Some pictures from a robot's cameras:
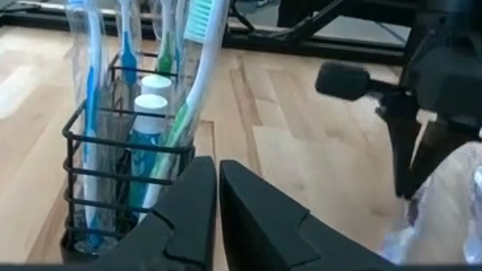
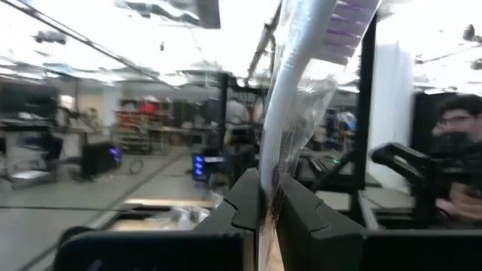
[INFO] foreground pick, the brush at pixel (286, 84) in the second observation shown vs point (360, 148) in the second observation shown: The brush at pixel (286, 84) in the second observation shown
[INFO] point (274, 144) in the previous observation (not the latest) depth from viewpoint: 46.6 centimeters
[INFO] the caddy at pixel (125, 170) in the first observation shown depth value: 26.9 centimeters
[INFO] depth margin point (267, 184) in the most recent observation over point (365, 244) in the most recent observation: 5.0 centimeters
